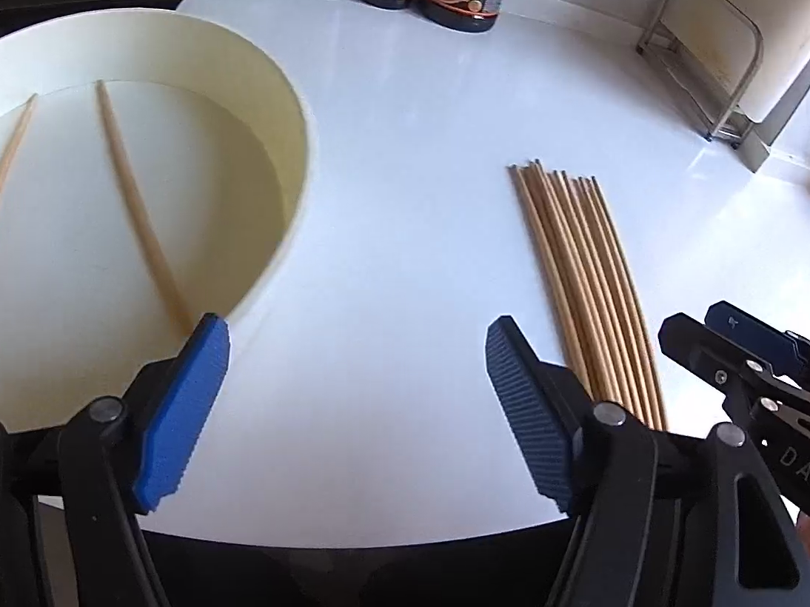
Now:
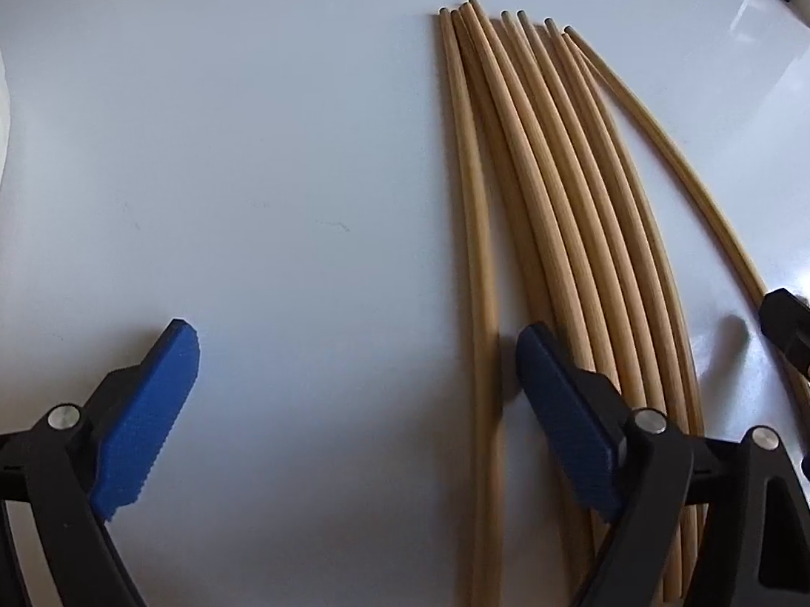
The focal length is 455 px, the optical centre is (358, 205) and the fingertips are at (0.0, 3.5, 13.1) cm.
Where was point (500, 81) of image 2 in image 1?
[557, 217]
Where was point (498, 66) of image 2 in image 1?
[555, 208]
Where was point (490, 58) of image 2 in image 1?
[551, 203]
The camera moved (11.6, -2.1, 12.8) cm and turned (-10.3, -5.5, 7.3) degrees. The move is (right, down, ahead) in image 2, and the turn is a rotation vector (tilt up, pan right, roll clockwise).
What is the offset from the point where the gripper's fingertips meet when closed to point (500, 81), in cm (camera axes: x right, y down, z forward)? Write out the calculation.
Match in image 1: (557, 217)
Lens distortion: too large to triangulate
Estimated depth: about 16.1 cm
Right of the camera: about 5.4 cm
Down from the camera: about -4.7 cm
Offset = (right, down, depth) - fingertips = (5.4, -4.7, 16.1) - (0.0, 3.5, 13.1) = (5.4, -8.2, 3.0) cm
Between the fingers? no
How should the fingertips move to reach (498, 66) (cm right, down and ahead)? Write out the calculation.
Match in image 1: (555, 208)
Lens distortion: too large to triangulate
Estimated depth: about 16.6 cm
Right of the camera: about 5.5 cm
Down from the camera: about -5.4 cm
Offset = (right, down, depth) - fingertips = (5.5, -5.4, 16.6) - (0.0, 3.5, 13.1) = (5.5, -8.9, 3.5) cm
Between the fingers? no
